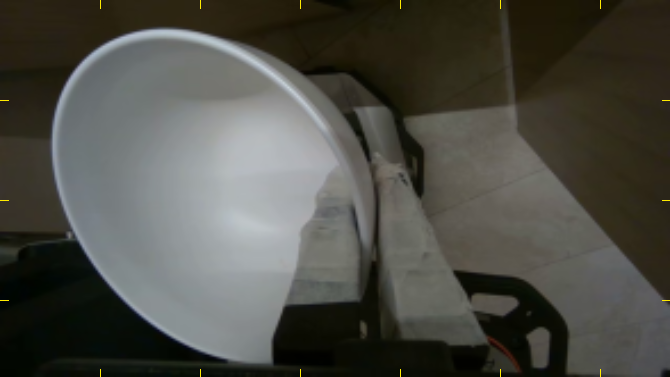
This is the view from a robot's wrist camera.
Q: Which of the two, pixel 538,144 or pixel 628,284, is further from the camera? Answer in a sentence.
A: Pixel 628,284 is further.
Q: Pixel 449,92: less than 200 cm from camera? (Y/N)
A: Y
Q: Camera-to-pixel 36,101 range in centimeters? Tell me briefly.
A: Close to 91.2 cm.
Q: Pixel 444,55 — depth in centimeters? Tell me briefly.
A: Close to 87.9 cm.
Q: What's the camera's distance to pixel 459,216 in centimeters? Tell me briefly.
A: Depth: 106.9 cm.
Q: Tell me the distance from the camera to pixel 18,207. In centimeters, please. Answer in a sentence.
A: It's 89.3 cm away.
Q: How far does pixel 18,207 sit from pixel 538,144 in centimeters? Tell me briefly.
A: 130.9 cm
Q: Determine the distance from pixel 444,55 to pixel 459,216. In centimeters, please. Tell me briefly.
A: Estimated: 48.9 cm.
